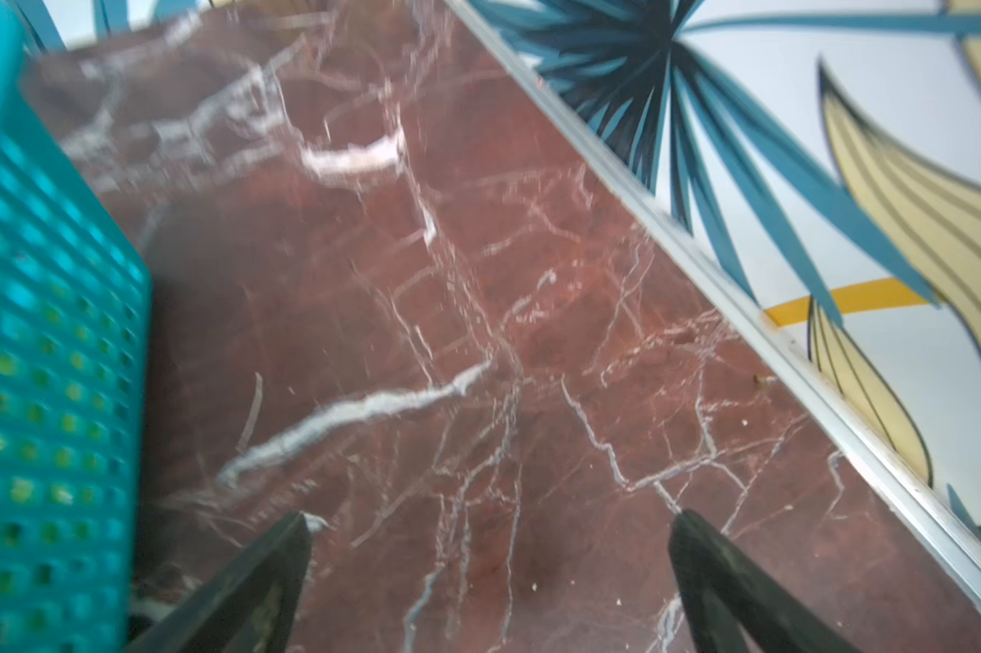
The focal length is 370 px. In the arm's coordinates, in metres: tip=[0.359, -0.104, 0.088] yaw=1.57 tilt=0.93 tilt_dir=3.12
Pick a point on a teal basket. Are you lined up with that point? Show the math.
Teal basket: at (59, 276)
Going straight down, the gripper lands at: (484, 523)
Offset right in the picture ≈ -0.158 m
Offset up in the picture ≈ 0.073 m
Picture right, in the arm's axes = (cos(yaw), sin(yaw)) = (cos(1.57), sin(1.57)) = (0.001, 1.000)
Picture up, in the arm's axes = (-sin(yaw), cos(yaw)) = (-1.000, 0.001)
Move = offset right × picture right + offset up × picture up = -0.158 × (0.001, 1.000) + 0.073 × (-1.000, 0.001) = (-0.073, -0.158) m
New position = tip + move = (0.359, -0.104) + (-0.073, -0.158) = (0.286, -0.262) m
Distance to move = √((-0.073)² + (-0.158)²) = 0.174 m
Lined up (within 0.02 m)? 0.174 ≥ 0.02, so no
